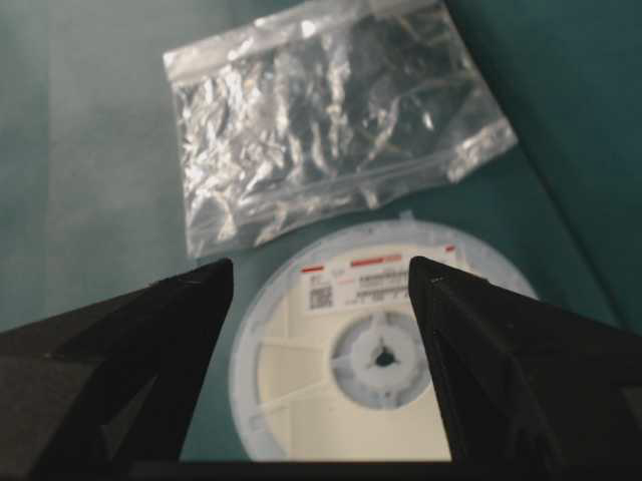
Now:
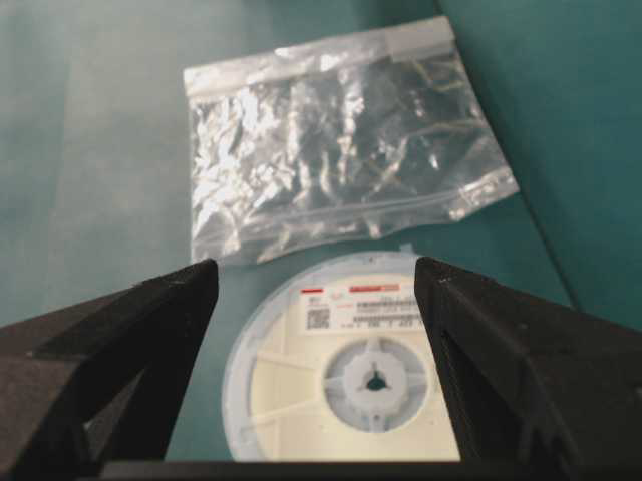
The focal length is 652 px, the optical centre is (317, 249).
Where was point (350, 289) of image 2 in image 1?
[351, 263]
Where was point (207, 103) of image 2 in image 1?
[190, 86]
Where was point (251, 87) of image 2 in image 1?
[233, 64]
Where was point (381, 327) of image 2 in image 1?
[386, 300]
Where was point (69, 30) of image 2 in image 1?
[47, 26]
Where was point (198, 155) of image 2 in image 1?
[186, 141]
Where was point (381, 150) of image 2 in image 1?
[372, 115]
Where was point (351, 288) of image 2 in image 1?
[352, 262]
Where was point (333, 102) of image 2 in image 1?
[319, 70]
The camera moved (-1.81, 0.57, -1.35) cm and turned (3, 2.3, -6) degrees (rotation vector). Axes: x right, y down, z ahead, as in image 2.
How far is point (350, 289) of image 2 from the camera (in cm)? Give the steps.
Same point in image 1: (351, 263)
Lens distortion: small
With the camera's turn undone = (351, 263) rotated by (-3, -2.3, 6) degrees = (321, 299)
Parallax in x = 321 − 350 = -29 px
Pixels from centre = 321 − 317 = 4 px
Depth = (focal length × move right − pixels from centre × move ahead) ÷ parallax = (652 × (-1.81) − 4 × (-1.35)) ÷ (-29) = (-1180.12 − (-5.4)) ÷ (-29) = -1174.72 ÷ (-29) = 40.5 cm
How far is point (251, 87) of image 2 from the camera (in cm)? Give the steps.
Same point in image 1: (233, 64)
Lens distortion: small
With the camera's turn undone = (233, 64) rotated by (-3, -2.3, 6) degrees = (226, 90)
Parallax in x = 226 − 251 = -25 px
Pixels from centre = 226 − 317 = -91 px
Depth = (focal length × move right − pixels from centre × move ahead) ÷ parallax = (652 × (-1.81) − (-91) × (-1.35)) ÷ (-25) = (-1180.12 − 122.85) ÷ (-25) = -1302.97 ÷ (-25) = 52.1 cm
